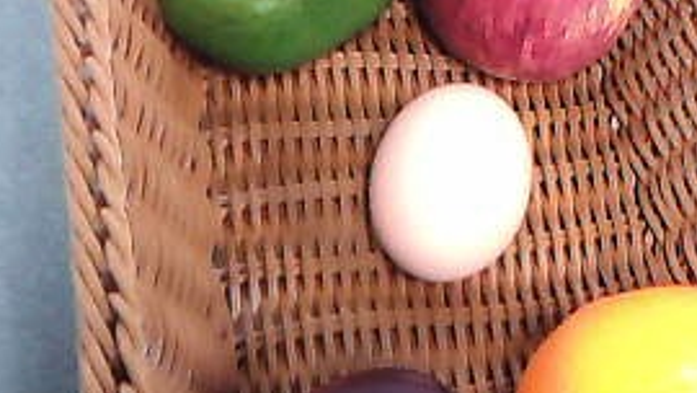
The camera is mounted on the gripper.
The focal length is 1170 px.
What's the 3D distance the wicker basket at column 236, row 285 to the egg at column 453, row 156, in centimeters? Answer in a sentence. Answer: The distance of the wicker basket at column 236, row 285 from the egg at column 453, row 156 is about 7 cm.
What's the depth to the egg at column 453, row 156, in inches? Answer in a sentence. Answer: The egg at column 453, row 156 sits 12 in from the camera.
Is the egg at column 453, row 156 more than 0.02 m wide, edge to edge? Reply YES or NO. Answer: YES
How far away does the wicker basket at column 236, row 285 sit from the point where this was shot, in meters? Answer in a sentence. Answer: The distance from the camera to the wicker basket at column 236, row 285 is 0.32 m.
